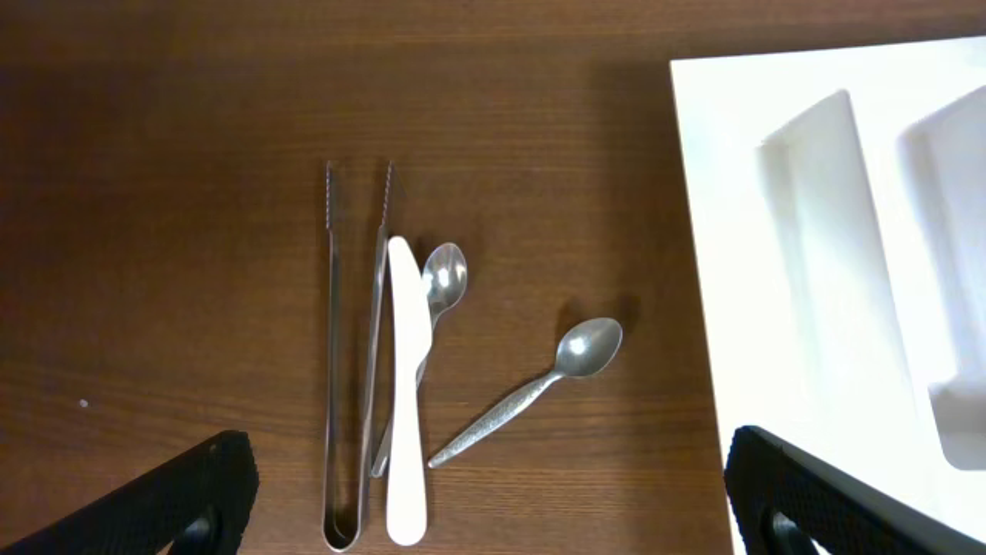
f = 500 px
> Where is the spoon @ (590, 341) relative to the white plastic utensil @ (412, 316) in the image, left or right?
right
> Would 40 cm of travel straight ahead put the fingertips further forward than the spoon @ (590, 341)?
yep
